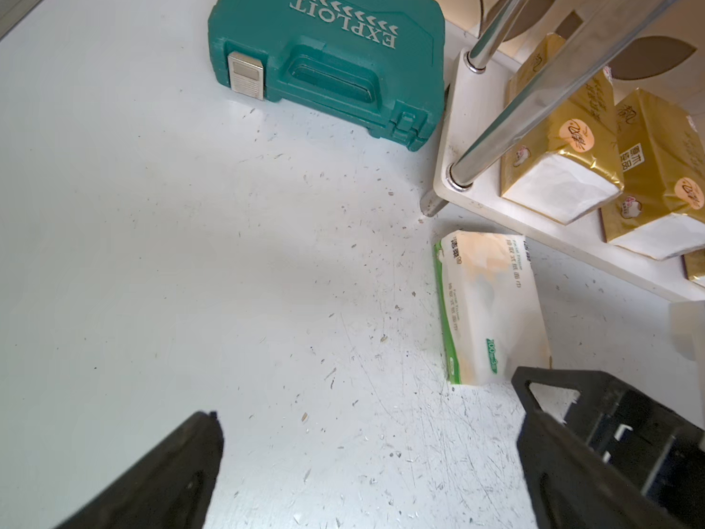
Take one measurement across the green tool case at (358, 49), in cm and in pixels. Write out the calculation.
Actual size: about 23.5 cm
Opposite edges: (217, 2), (442, 78)
Size in pixels = sqrt((442 - 217)^2 + (78 - 2)^2) = 237 px
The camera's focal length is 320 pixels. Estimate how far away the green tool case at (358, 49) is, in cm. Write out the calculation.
Distance = focal length * actual size / size in pixels = 320 * 23.5 / 237 = 31.7 cm
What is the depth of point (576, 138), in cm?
26.4
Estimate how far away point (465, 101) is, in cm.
35.2
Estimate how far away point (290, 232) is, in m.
0.307
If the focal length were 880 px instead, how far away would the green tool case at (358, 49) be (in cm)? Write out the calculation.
Distance = focal length * actual size / size in pixels = 880 * 23.5 / 237 = 87.3 cm
